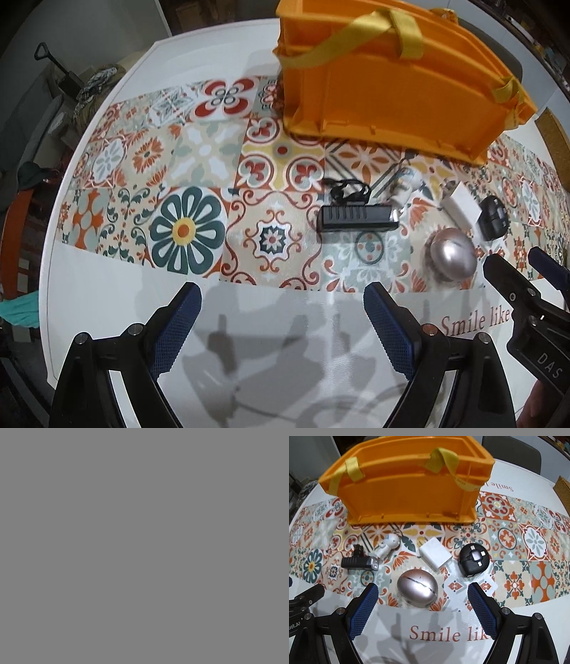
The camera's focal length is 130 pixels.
[request] distance camera the spot at (x=408, y=499)
A rough figure will do.
[reply] 21cm
[request] Estimate how far from the lens the black ribbed bar @ (x=358, y=562) is. A rough figure will do.
[reply] 20cm
[request] More than 10cm between the camera and the silver egg-shaped case @ (x=418, y=588)?
[reply] yes
